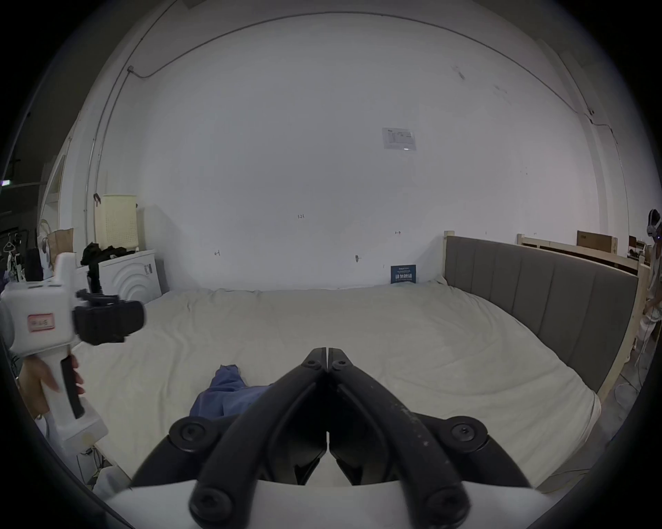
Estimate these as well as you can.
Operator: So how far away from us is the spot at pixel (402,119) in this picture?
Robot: 40.6 in.
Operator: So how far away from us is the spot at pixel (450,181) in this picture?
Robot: 43.5 in.
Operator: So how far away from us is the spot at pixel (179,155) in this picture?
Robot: 43.4 in.
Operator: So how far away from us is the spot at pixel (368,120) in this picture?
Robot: 41.2 in.
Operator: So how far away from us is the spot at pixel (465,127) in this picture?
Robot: 39.6 in.
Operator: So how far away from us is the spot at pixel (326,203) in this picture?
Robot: 46.0 in.
